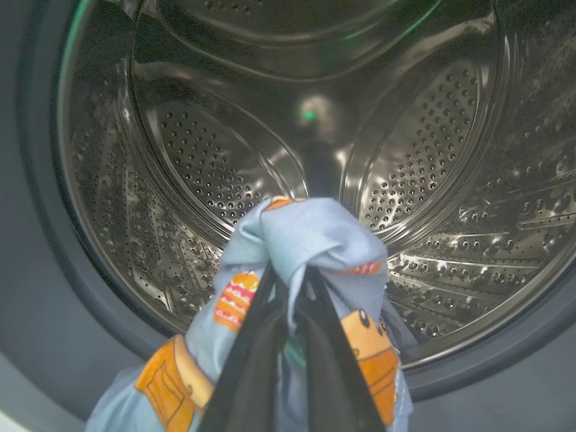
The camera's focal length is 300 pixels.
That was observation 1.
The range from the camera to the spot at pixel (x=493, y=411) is 15.1 centimeters.
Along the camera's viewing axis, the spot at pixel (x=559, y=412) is 12.7 centimeters out.
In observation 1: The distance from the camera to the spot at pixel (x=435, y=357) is 18.9 centimeters.
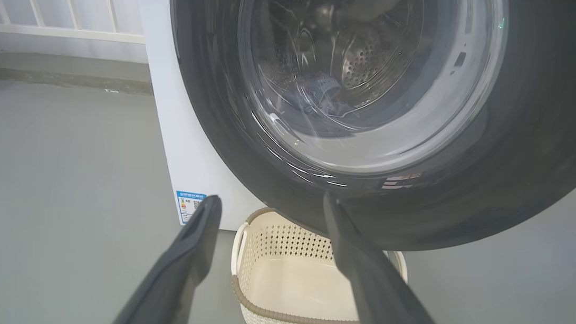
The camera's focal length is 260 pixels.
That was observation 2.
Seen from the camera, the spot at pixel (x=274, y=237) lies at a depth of 55.3 centimeters.
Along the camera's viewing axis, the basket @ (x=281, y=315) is 35.0 centimeters out.
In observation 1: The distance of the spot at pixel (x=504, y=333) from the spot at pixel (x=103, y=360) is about 23.7 centimeters.
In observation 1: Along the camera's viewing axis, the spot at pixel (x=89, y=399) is 15.6 centimeters out.
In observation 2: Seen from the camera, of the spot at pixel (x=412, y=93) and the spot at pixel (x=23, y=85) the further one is the spot at pixel (x=23, y=85).
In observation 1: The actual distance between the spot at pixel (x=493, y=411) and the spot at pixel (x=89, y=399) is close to 21.5 centimeters.
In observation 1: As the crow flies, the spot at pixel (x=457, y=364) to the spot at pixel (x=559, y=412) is 5.5 centimeters.
